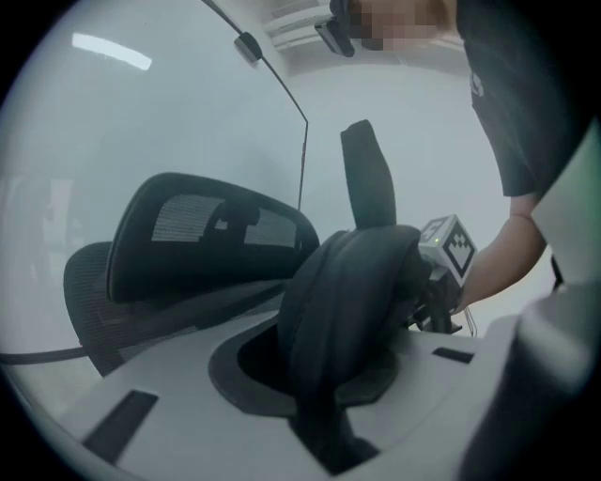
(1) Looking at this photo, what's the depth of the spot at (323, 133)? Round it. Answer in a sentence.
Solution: In camera coordinates, the spot at (323, 133) has a depth of 85 centimetres.
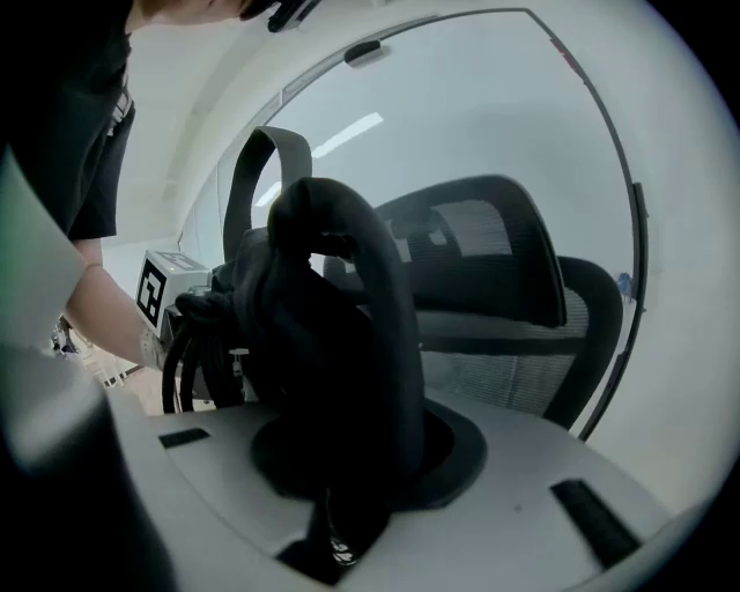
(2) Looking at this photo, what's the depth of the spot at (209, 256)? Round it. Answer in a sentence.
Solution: In camera coordinates, the spot at (209, 256) has a depth of 172 centimetres.
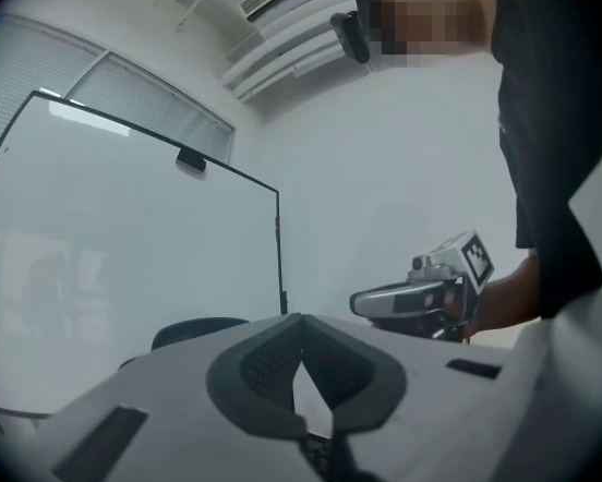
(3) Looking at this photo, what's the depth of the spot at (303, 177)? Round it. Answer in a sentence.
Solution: In camera coordinates, the spot at (303, 177) has a depth of 112 centimetres.
